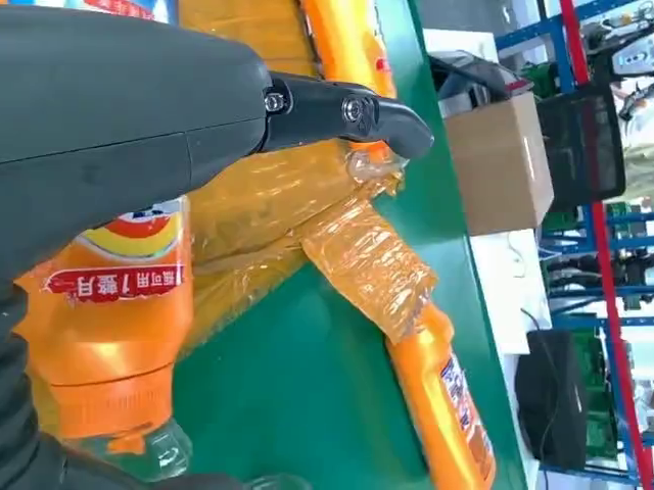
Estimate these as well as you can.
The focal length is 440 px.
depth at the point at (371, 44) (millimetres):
415
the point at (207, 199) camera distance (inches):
12.7
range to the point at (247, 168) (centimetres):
35.9
